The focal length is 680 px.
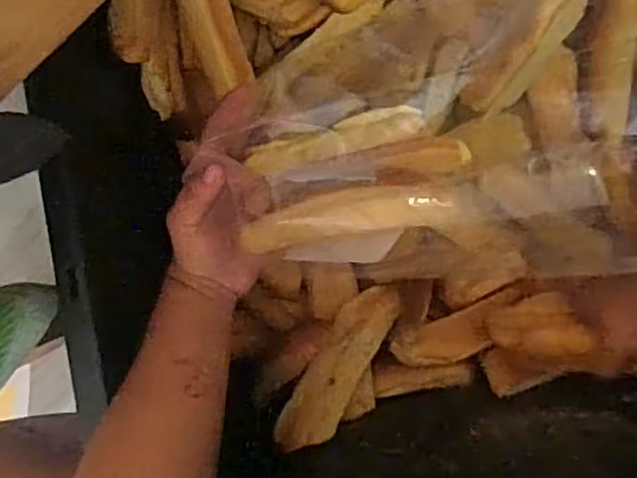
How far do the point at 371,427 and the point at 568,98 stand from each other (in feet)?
1.008

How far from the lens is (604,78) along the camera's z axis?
556mm

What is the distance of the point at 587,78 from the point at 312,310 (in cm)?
29.0

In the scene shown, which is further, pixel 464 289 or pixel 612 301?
pixel 464 289

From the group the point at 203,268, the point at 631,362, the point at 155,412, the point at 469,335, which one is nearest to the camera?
the point at 155,412

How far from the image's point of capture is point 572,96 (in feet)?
1.856

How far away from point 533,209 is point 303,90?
22.6cm

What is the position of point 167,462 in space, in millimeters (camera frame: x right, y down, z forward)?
(-81, 116, 375)

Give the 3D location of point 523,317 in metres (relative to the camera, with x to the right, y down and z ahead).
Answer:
(0.151, 0.056, 0.540)

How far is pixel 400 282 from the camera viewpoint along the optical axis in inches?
22.16

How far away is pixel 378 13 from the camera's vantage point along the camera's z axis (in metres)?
0.571

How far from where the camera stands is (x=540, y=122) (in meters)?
0.581

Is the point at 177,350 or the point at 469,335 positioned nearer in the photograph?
the point at 177,350

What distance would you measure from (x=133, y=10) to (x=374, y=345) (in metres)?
0.319

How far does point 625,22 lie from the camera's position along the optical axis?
529mm

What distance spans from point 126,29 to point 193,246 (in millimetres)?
169

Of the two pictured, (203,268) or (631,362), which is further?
(631,362)

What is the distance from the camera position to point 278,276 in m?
0.569

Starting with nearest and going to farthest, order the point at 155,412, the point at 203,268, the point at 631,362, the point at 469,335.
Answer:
the point at 155,412
the point at 203,268
the point at 631,362
the point at 469,335

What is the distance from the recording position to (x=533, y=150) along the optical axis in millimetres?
591

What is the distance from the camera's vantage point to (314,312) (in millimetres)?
570

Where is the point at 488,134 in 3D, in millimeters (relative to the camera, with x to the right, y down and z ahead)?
(142, -90, 584)

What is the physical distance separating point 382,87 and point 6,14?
0.435 meters
